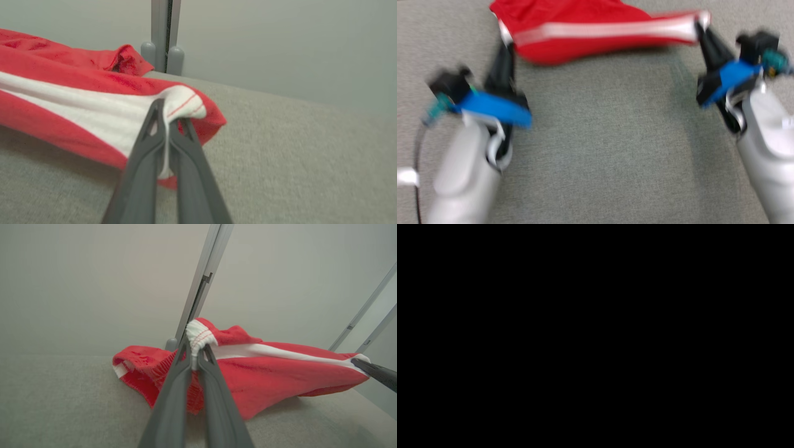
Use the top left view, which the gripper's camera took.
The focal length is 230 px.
Query: Estimate how far the surface at (203, 29) lies from the surface at (301, 48) in the physical scene.
A. 0.209 m
B. 0.391 m
C. 0.729 m
D. 1.362 m
Result: A
Query: Estimate how far the surface at (45, 195) lies from the surface at (304, 29) in the physical scene.
A. 0.174 m
B. 0.353 m
C. 0.502 m
D. 0.248 m
Result: C
Query: Estimate how far the surface at (54, 213) lies from the surface at (349, 46) in the physical scene.
A. 0.861 m
B. 0.357 m
C. 0.554 m
Result: C
Query: What distance separates the surface at (203, 29) from the camera?
A. 0.503 m
B. 0.853 m
Result: A
Query: How far away does the surface at (54, 213) sit from the point where this was shot?
A. 0.207 m
B. 0.143 m
Result: B
Query: distance from camera to the surface at (349, 46)?
A. 1.424 m
B. 0.481 m
C. 0.828 m
D. 0.280 m
Result: B
Query: Where along the depth axis is the surface at (304, 29), counting from the camera?
A. 0.471 m
B. 0.289 m
Result: A
Query: how much deeper in the frame is the surface at (301, 48) than the surface at (307, 144)
A. 0.433 m
B. 0.705 m
C. 0.266 m
D. 0.163 m
Result: C
